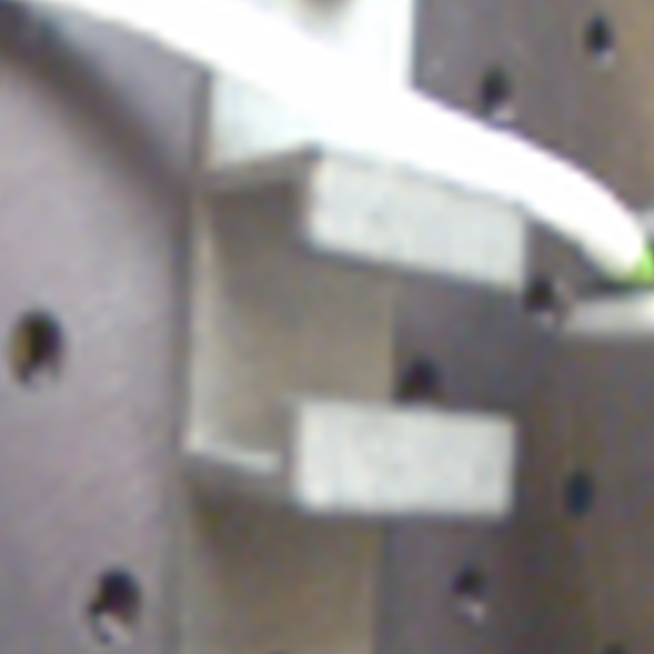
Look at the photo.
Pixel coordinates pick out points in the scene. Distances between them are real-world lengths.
Q1. what is distance between the spot at pixel <125, 498> and the spot at pixel <397, 186>
A1. Best guess: 1.7 inches.

Q2. What's the length of the vector from the fixture at <296, 337> to the spot at pixel <648, 25>?
A2. Just about 3.2 inches.

Q3. please estimate depth for the spot at pixel <65, 176>
A3. Depth: 4.6 inches.

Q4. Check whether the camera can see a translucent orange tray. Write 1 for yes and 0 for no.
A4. 0

